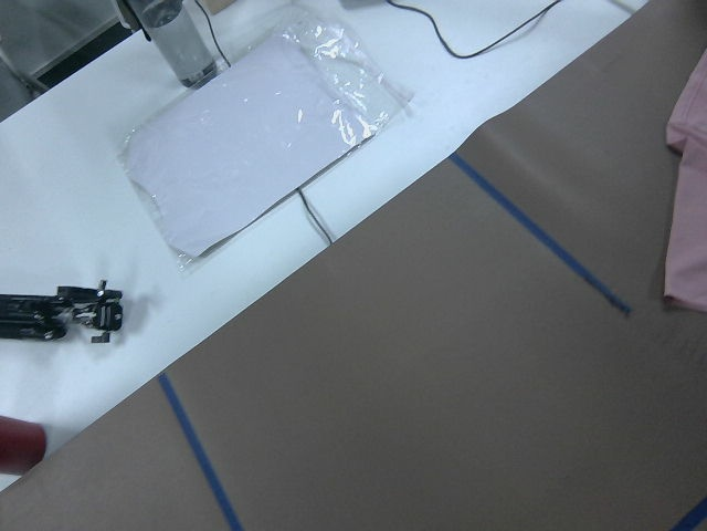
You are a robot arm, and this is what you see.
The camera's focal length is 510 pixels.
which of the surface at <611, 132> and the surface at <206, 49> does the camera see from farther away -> The surface at <206, 49>
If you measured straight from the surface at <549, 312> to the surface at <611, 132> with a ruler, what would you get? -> Approx. 22.8 centimetres
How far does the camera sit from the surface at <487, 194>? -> Approx. 57.1 centimetres
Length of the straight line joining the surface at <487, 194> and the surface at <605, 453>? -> Approx. 28.2 centimetres
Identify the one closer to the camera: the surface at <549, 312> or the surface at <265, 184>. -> The surface at <549, 312>
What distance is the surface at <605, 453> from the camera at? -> Approx. 44.1 centimetres
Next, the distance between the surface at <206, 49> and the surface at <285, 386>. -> Approx. 64.0 centimetres
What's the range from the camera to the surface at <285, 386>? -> Approx. 52.9 centimetres
